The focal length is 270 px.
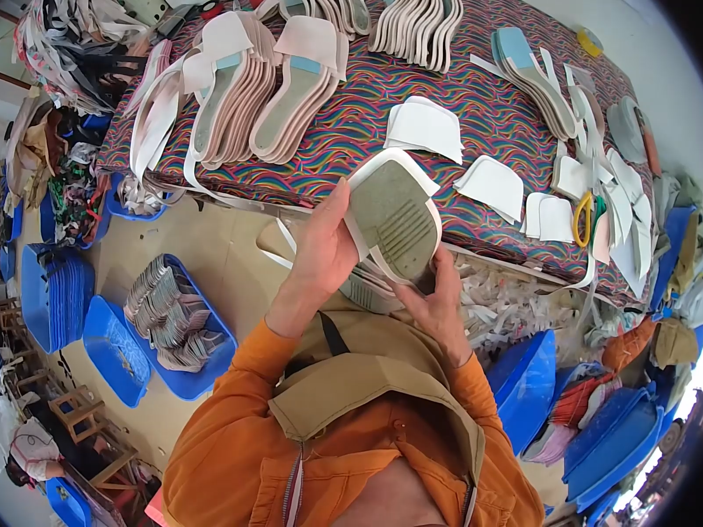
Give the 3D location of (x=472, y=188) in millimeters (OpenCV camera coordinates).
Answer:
(189, -114, 377)

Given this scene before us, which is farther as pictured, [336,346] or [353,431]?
[336,346]

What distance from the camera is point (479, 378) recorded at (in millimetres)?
364

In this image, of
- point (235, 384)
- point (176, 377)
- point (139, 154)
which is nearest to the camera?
point (235, 384)

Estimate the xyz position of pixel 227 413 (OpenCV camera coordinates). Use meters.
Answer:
(-0.130, 0.164, 0.236)

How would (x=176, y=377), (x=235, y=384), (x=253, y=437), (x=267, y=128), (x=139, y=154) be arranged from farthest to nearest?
(x=176, y=377) > (x=139, y=154) > (x=267, y=128) > (x=235, y=384) > (x=253, y=437)

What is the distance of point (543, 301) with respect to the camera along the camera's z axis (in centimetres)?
108.5

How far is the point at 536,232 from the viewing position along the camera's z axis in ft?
1.25

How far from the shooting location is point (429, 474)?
162 millimetres

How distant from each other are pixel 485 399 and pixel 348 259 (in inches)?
12.81

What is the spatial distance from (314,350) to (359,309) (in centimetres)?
13.5

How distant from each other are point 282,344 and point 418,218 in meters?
0.23

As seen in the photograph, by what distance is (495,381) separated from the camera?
0.84 metres

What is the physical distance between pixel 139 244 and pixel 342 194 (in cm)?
146.4

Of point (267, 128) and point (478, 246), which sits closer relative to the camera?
point (267, 128)

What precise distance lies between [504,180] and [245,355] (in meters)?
0.48

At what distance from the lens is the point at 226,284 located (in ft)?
3.73

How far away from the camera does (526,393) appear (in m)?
1.06

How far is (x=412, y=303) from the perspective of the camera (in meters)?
0.32

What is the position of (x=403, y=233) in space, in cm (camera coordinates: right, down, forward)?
(5.2, -3.0, 26.8)

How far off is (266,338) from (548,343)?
1.21 m

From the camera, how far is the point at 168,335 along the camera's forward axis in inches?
35.89

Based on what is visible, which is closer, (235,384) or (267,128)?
(235,384)
